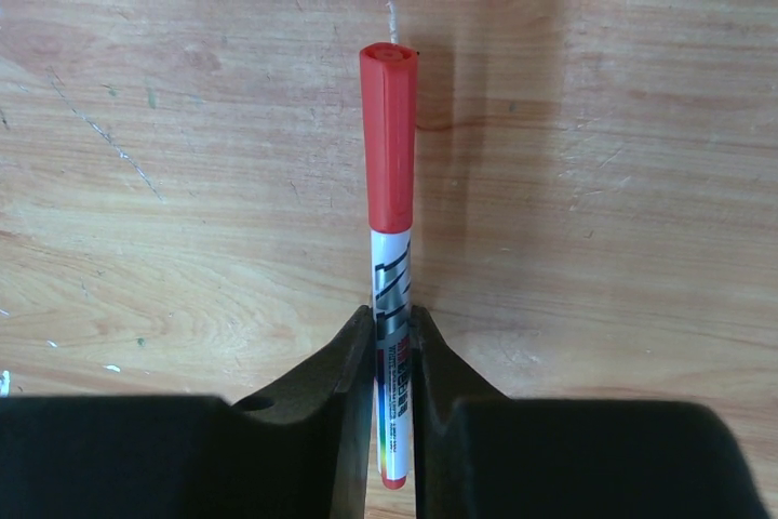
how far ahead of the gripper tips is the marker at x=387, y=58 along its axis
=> 1.0 centimeters
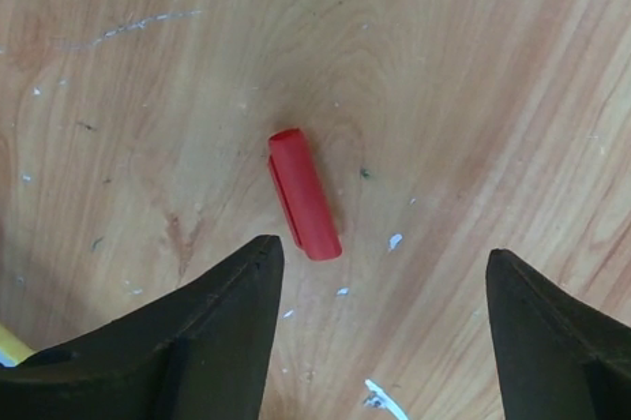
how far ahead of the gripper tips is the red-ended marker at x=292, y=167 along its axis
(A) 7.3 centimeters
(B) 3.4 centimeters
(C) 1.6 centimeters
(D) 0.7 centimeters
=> B
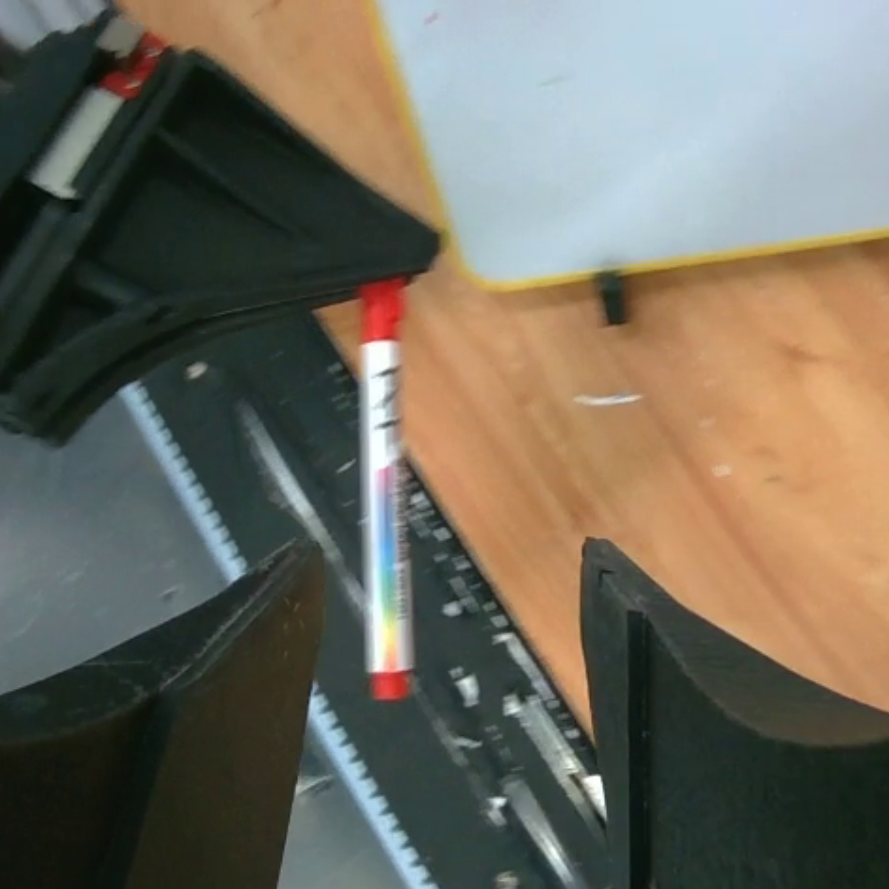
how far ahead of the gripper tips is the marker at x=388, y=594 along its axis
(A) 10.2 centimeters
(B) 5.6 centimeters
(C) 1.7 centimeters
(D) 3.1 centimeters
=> D
